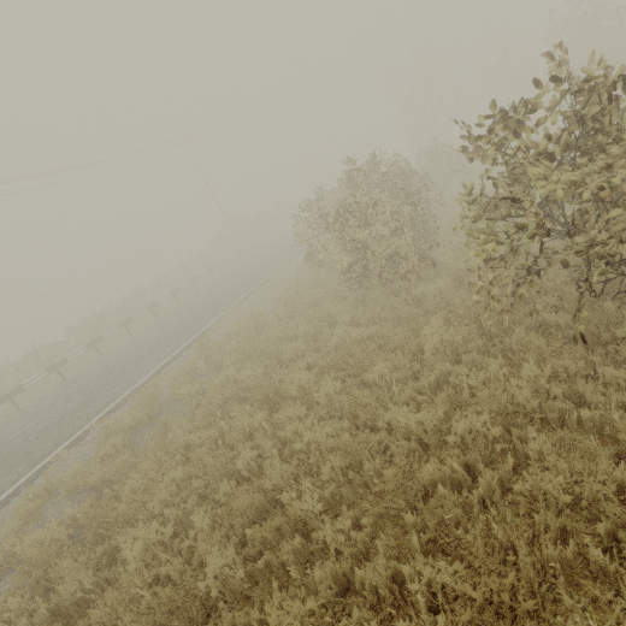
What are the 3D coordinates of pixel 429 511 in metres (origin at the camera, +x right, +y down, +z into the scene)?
(1.18, 1.98, 3.88)

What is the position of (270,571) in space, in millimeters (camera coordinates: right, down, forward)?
(-474, 2971, 4626)

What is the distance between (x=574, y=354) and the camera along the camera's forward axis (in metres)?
4.88

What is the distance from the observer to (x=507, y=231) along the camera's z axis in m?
5.47

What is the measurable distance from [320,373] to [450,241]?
622cm

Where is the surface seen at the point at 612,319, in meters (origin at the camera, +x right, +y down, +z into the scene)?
(4.10, 0.08, 5.02)

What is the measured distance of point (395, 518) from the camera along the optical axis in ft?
14.6

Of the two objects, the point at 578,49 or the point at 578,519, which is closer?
the point at 578,519

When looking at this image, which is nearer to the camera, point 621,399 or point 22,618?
point 621,399

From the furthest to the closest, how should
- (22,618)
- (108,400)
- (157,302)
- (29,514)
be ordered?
1. (157,302)
2. (108,400)
3. (29,514)
4. (22,618)

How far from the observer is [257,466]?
21.0 feet

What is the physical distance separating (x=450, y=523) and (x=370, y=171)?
34.3ft

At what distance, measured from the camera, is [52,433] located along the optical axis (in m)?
11.4

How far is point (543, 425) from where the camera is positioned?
450 centimetres

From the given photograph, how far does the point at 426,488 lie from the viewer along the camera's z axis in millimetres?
4541

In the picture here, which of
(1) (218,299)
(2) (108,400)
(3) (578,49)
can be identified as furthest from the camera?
(3) (578,49)

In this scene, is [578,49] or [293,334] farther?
[578,49]

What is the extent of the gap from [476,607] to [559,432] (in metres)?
1.90

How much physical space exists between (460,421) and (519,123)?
3807mm

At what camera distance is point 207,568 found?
4.32 m
